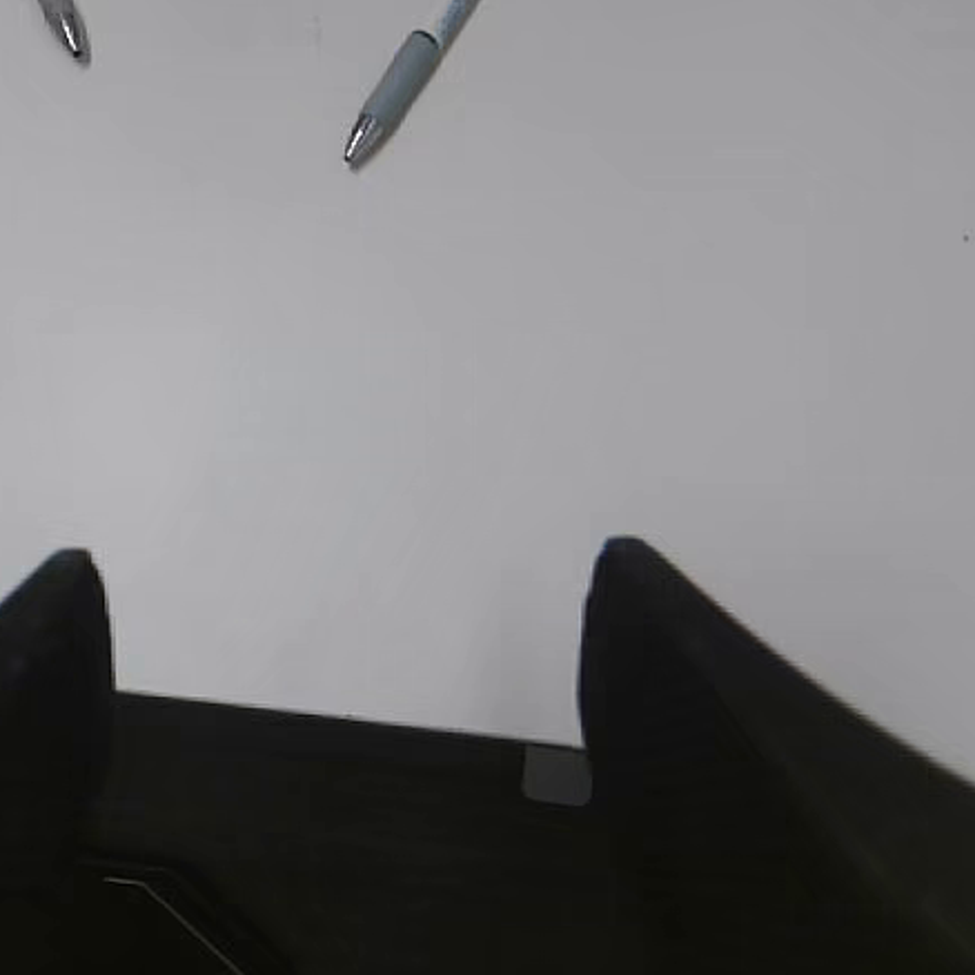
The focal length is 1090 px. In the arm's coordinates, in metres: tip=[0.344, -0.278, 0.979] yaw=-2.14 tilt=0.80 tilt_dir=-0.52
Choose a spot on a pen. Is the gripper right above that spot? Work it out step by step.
Pen: pixel (395, 85)
Going straight down, the gripper lands at: (375, 751)
Error right in the picture ~ 0.011 m
Error up in the picture ~ 0.211 m
Picture right, in the arm's axes = (cos(yaw), sin(yaw)) = (cos(-2.14), sin(-2.14)) = (-0.539, -0.842)
Picture up, in the arm's axes = (-sin(yaw), cos(yaw)) = (0.842, -0.539)
Move = error right * picture right + error up * picture up = 0.011 * (-0.539, -0.842) + 0.211 * (0.842, -0.539) = (0.172, -0.123) m
Goal = tip + move = (0.344, -0.278) + (0.172, -0.123) = (0.516, -0.401) m
Distance to move = sqrt(0.172**2 + (-0.123)**2) = 0.211 m
Lined up (within 0.02 m)? 0.211 >= 0.02, so no
